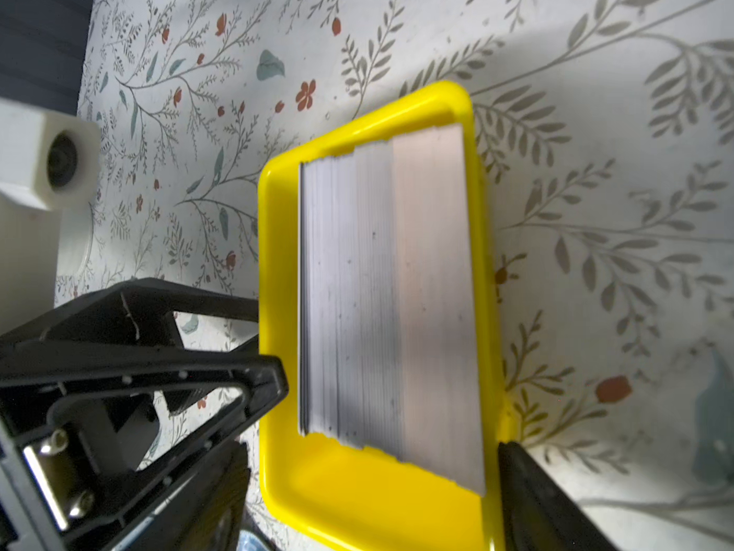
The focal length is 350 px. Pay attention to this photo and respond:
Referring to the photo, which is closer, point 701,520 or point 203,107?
point 701,520

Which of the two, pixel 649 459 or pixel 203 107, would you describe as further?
pixel 203 107

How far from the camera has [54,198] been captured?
120 millimetres

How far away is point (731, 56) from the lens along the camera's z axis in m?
0.09

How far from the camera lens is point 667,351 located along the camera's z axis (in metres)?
0.10

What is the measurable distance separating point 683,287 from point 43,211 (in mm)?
207

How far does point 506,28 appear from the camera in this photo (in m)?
0.13

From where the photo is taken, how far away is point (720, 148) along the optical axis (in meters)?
0.09

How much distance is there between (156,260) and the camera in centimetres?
30.8

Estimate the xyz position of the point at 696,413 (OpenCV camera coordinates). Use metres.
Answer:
(0.087, 0.034, 0.092)

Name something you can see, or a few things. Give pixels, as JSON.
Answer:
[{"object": "tray", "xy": [365, 503]}]

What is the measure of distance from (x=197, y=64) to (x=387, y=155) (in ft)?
0.86

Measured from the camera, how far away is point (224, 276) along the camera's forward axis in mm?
238

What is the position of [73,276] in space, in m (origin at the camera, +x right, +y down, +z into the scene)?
(-0.375, 0.001, 0.460)

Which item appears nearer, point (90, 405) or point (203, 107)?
point (90, 405)

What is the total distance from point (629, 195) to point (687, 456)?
68mm

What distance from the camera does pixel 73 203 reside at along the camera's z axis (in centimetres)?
13.0

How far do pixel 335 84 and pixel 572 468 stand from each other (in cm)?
18.3
